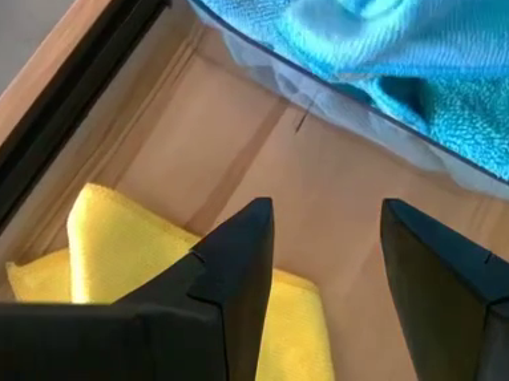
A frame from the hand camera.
A vertical line starts at the photo's centre and slides sideways. To reach a side edge without ever crossing the yellow towel at (x=126, y=243), which way should it slide, left or right?
Answer: right
If this photo were rotated a quarter turn clockwise, which part would the teal towel at (x=479, y=31) end up in, top or bottom?
Answer: bottom
